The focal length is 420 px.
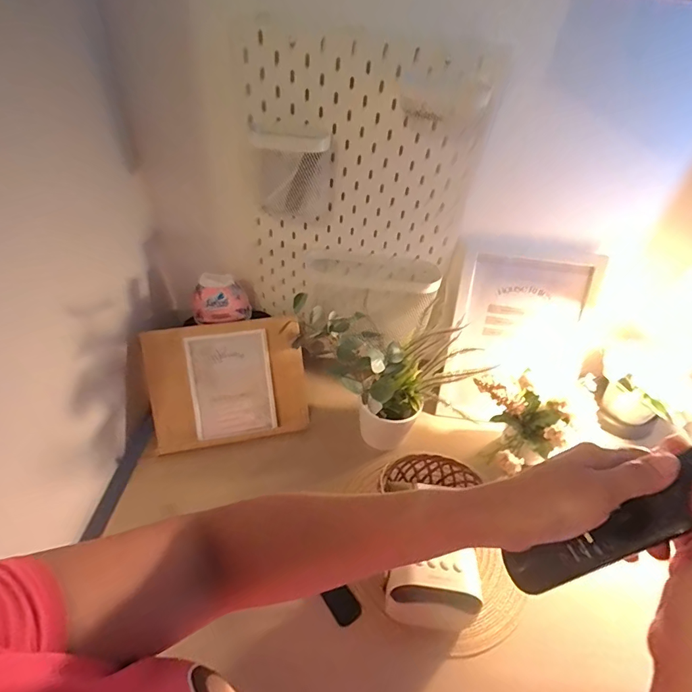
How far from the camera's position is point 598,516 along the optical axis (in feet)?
0.841

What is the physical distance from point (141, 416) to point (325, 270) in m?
0.389

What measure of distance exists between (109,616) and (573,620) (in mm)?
551

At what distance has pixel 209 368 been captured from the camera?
27.44 inches

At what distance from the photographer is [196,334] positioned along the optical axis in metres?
0.711

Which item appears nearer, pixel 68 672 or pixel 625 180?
pixel 68 672

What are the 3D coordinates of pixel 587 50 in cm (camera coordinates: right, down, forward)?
(30.1, -36.9, 52.9)

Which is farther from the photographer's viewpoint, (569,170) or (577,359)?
(577,359)

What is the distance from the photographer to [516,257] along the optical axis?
71.0 cm

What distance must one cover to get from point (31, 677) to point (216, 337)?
1.778 ft

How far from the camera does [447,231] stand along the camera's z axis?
0.693m

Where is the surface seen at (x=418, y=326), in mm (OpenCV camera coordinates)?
(123, -33, 721)

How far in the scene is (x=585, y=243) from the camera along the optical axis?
0.692 meters

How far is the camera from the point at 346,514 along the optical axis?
30.8 cm

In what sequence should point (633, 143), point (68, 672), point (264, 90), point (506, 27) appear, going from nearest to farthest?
point (68, 672) → point (506, 27) → point (264, 90) → point (633, 143)

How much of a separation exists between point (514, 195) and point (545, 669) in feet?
2.091

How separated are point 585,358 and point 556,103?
0.417m

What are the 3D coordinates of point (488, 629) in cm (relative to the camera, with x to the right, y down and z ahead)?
(18.5, 36.8, 54.9)

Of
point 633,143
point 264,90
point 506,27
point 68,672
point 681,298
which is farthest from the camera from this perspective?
point 681,298

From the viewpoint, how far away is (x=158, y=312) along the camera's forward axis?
0.829 m

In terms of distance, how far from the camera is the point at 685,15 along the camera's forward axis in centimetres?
50.9

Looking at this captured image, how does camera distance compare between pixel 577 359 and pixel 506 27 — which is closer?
pixel 506 27

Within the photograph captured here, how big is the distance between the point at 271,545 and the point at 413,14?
1.927 ft
